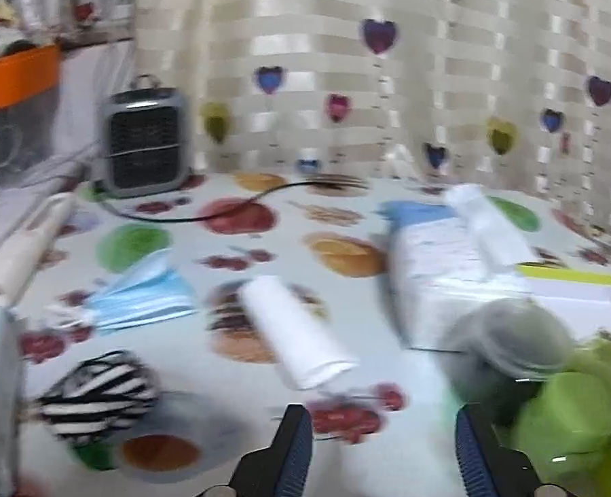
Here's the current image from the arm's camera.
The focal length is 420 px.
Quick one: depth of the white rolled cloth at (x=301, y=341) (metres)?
0.270
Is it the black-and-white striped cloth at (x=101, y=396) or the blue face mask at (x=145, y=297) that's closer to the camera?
black-and-white striped cloth
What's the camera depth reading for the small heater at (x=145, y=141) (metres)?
0.475
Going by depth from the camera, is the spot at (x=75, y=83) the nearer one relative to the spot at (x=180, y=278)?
No.
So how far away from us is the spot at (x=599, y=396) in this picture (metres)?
0.180
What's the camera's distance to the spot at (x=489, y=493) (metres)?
0.070
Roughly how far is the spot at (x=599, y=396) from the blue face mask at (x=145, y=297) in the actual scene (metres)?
0.310
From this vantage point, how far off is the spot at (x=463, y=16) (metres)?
0.570
